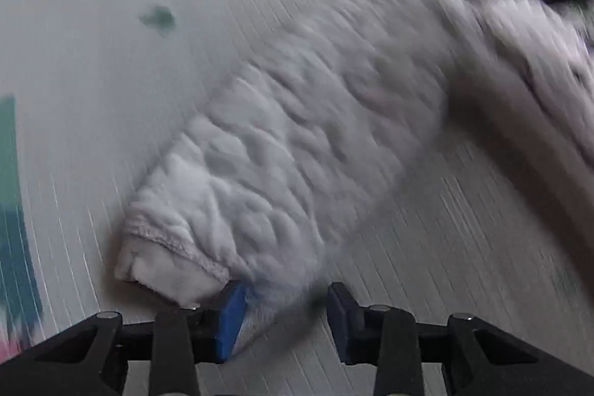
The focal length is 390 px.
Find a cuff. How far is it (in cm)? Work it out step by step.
Pixel: (168, 253)
Edges: (160, 295), (177, 255)
Span in pixels = √((177 − 160)² + (295 − 255)²) = 43 px
Physical span ≈ 1.8 cm
Depth = focal length × physical span / span in pixels = 390 × 1.8 / 43 = 16.3 cm
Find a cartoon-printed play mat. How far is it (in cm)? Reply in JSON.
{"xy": [81, 79], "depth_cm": 20.9}
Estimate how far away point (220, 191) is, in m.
0.168
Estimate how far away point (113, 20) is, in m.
0.229
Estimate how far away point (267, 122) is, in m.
0.182
